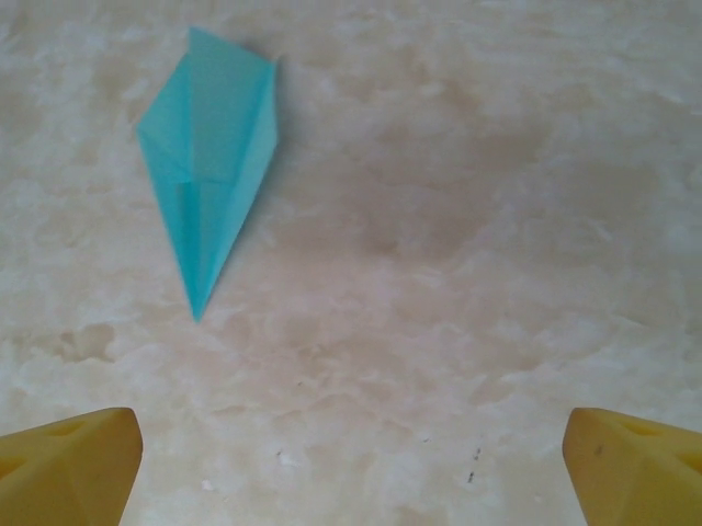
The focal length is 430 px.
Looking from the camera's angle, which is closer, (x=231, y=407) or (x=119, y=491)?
(x=119, y=491)

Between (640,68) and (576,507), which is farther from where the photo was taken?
(640,68)

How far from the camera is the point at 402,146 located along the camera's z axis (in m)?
0.319

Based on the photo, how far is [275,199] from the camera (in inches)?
12.45

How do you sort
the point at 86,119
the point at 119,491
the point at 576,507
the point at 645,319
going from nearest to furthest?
the point at 119,491, the point at 576,507, the point at 645,319, the point at 86,119

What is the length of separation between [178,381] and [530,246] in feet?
0.838

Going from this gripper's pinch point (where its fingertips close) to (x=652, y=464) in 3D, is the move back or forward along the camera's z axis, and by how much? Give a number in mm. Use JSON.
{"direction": "back", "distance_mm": 25}

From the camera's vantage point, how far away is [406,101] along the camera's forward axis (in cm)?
32.9

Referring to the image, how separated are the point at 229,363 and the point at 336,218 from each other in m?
0.123

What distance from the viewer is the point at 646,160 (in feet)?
0.994

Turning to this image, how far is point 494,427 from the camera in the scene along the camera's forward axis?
10.49 inches

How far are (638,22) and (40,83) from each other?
48.7 cm

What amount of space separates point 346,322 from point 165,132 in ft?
0.608

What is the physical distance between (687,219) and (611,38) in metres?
0.152

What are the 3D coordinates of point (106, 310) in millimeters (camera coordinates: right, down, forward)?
(-174, 31, 304)

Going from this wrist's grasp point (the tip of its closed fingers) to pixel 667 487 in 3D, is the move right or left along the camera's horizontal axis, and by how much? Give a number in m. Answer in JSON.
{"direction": "right", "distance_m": 0.048}

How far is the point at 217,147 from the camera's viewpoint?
0.298m

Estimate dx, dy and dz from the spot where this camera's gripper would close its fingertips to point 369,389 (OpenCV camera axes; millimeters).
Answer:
(11, 43, 184)

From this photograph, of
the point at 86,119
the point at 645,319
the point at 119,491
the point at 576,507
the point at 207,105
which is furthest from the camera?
the point at 86,119

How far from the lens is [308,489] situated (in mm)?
265

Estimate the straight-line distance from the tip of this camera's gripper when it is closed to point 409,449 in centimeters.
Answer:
19.3

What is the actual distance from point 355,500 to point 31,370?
23.9 cm

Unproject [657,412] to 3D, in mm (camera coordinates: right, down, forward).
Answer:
(188, 89, 262)

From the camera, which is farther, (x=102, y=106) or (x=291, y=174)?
(x=102, y=106)

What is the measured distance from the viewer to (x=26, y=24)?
37.6cm

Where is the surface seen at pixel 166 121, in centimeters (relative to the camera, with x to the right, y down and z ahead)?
(-13.2, -10.5, 30.5)

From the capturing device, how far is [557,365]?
27.3cm
